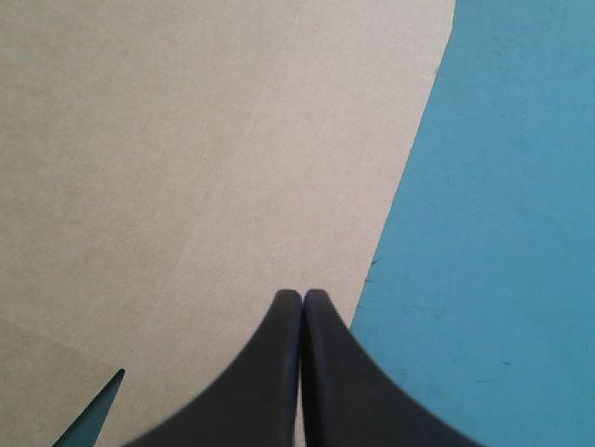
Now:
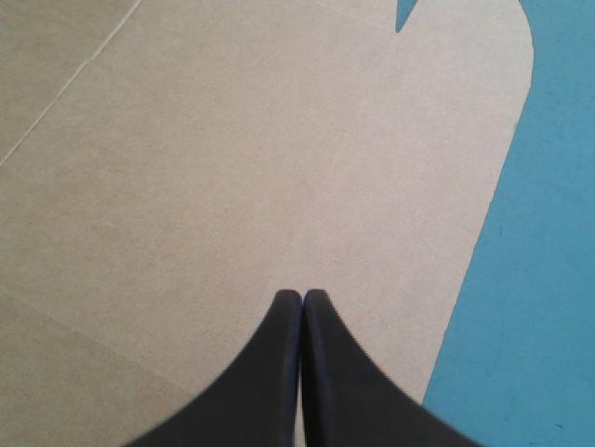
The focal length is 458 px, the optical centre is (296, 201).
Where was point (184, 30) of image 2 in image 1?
out of view
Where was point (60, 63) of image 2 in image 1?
out of view
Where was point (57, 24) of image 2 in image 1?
out of view
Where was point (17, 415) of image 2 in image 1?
out of view
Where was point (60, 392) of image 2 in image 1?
out of view
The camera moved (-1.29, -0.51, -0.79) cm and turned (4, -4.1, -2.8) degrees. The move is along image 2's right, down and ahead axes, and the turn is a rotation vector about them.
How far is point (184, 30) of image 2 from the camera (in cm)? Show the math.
Match in image 1: out of view, so can't triangulate
Estimated depth: about 32.7 cm
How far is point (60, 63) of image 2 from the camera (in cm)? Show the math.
Match in image 1: out of view, so can't triangulate
Estimated depth: about 31.4 cm
